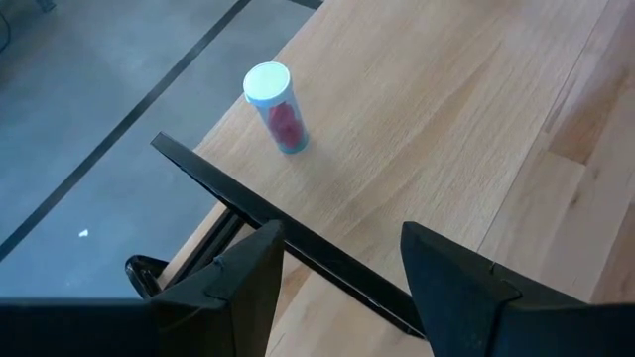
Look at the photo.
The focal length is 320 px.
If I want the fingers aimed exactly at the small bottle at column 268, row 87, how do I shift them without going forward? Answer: 0.037 m left, 0.044 m up
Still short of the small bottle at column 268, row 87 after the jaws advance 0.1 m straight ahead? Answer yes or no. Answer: no
